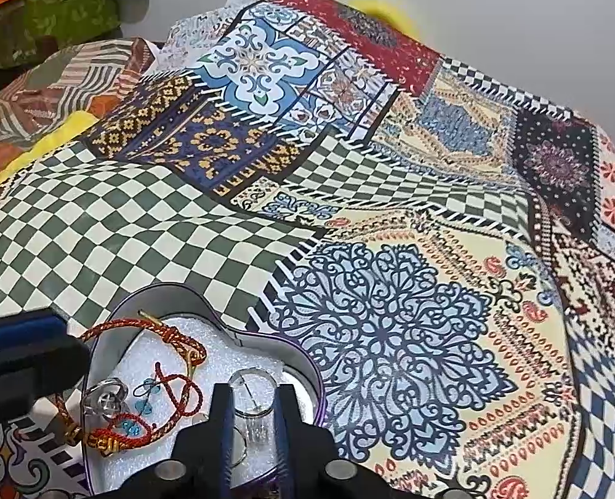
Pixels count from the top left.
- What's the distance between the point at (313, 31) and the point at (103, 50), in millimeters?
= 638
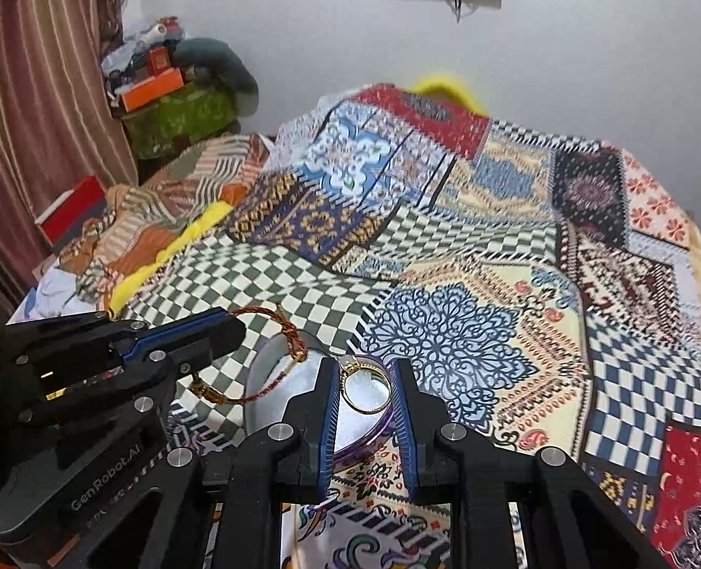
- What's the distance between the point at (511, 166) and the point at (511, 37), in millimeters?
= 787
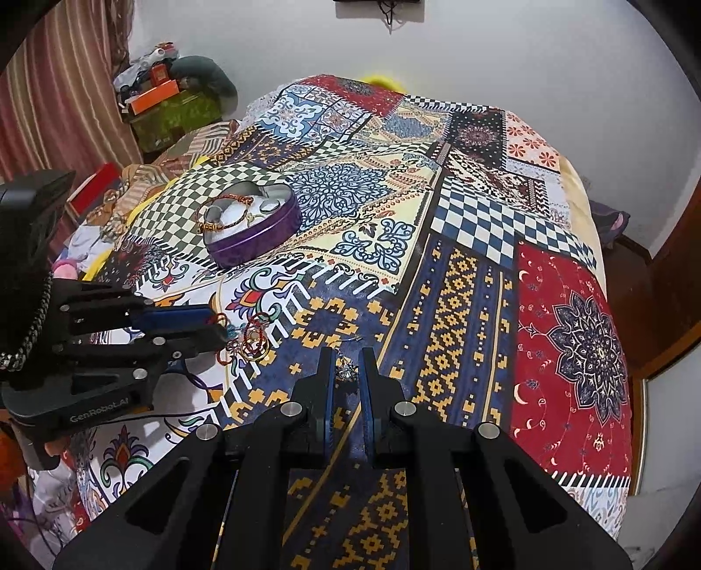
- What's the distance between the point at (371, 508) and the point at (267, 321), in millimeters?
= 126
